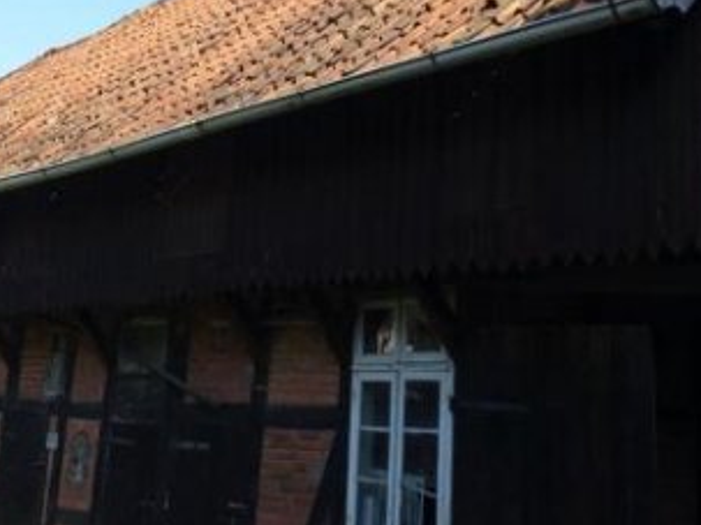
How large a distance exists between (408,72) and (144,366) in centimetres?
488

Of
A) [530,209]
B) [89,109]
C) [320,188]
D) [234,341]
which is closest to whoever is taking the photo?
[530,209]

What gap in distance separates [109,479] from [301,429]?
2921mm

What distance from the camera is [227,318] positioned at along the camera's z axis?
405 inches

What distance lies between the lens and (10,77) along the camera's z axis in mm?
19348

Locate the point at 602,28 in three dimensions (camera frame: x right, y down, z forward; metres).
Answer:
(1.37, -1.27, 6.57)

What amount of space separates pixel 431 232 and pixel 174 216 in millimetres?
3221

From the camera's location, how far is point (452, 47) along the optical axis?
6830 millimetres

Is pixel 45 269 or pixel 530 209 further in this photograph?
pixel 45 269

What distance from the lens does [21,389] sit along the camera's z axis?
13331 millimetres

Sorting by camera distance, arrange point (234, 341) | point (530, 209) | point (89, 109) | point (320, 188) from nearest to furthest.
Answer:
point (530, 209), point (320, 188), point (234, 341), point (89, 109)

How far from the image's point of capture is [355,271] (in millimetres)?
8160

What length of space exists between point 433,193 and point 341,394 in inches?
80.4

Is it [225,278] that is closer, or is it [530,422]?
[530,422]

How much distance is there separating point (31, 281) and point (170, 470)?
2.73m

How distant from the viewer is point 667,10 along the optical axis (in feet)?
19.2

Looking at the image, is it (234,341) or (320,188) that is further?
(234,341)

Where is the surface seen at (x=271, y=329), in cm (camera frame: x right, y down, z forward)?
(-62, 51, 982)

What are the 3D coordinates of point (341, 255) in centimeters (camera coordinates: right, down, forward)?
(-6, -5, 831)

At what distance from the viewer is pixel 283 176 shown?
8984 millimetres

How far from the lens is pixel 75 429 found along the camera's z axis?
1223 centimetres

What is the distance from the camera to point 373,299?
29.3ft

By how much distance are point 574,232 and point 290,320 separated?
3367mm
